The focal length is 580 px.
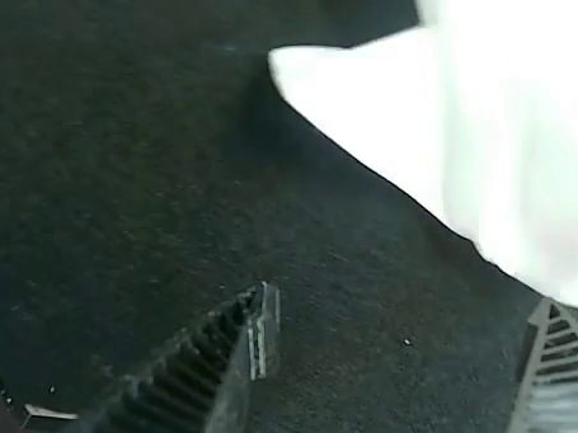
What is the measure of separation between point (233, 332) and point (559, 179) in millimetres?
119

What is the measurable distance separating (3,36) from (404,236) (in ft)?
0.454

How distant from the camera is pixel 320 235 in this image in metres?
0.195

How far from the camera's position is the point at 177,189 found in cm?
18.7

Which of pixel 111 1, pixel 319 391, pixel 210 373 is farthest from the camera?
pixel 319 391

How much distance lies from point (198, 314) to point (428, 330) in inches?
3.20

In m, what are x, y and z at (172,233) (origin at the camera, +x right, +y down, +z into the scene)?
(-0.039, 0.005, 0.191)

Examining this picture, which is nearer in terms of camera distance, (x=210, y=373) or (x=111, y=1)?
(x=210, y=373)

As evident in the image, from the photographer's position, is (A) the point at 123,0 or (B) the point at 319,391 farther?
(B) the point at 319,391

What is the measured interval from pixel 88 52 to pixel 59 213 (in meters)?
0.052

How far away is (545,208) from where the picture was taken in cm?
18.3

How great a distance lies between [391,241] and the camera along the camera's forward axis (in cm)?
19.5

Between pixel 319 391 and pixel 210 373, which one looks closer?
pixel 210 373

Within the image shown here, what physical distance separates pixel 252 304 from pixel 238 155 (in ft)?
0.228

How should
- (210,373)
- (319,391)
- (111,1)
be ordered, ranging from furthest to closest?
(319,391) > (111,1) > (210,373)

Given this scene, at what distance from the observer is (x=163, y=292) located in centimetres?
19.7

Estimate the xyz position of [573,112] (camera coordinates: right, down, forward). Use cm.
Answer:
(8.6, -3.1, 17.5)

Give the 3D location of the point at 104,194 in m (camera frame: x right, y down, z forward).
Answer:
(-0.059, -0.007, 0.185)

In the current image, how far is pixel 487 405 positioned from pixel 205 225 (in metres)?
0.124

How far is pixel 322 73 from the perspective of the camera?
175 millimetres

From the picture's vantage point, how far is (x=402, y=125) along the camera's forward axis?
0.591ft

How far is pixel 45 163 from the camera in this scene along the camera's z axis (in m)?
0.181

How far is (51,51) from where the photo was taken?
0.557 ft
